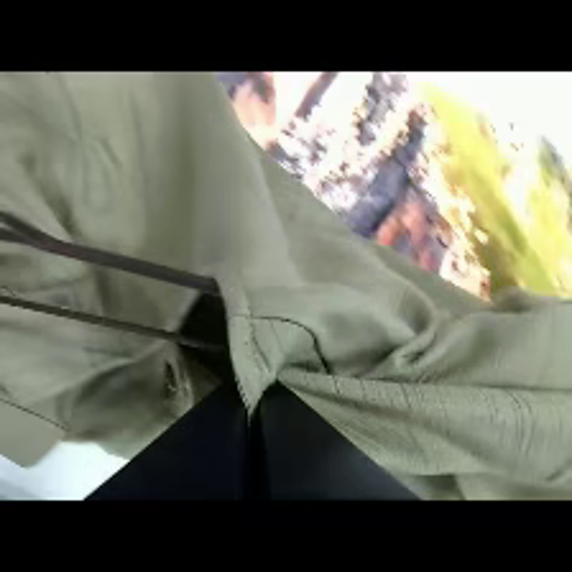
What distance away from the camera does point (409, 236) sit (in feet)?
1.656

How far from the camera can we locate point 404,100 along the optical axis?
494 mm

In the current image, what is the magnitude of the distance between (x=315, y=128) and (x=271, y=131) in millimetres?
37

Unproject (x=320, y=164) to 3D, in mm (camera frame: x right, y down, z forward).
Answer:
(61, -131, 504)

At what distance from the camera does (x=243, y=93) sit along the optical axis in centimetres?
50.0

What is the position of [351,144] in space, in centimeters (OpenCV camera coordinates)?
(8.7, -14.8, 50.1)

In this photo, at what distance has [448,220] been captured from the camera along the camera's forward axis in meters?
0.513

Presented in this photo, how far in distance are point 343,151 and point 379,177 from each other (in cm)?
3.8

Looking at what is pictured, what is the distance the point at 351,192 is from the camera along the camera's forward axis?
0.504 meters

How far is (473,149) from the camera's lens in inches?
20.19

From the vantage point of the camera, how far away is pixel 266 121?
50.3cm

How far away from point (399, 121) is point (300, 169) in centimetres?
9.2

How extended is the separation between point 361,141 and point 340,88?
4.8 centimetres

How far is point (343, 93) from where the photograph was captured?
49.6 cm

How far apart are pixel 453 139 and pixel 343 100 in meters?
0.102

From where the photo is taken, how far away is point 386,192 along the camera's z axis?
503 mm

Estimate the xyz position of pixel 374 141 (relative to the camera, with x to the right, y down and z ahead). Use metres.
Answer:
(0.107, -0.149, 0.500)

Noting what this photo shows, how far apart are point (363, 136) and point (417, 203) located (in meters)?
0.073
